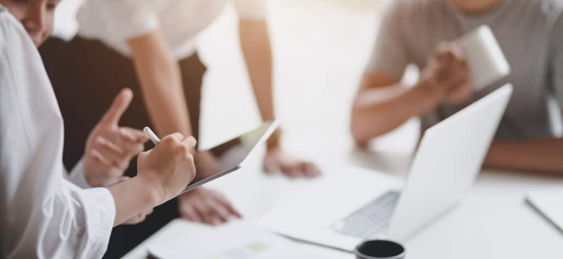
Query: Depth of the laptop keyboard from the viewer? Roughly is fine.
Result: That's 121 centimetres.
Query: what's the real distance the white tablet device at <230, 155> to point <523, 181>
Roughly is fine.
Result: Close to 53 centimetres.
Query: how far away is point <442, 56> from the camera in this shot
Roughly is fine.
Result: About 137 centimetres from the camera.
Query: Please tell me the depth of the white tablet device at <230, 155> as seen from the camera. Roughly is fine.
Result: Estimated at 109 centimetres.
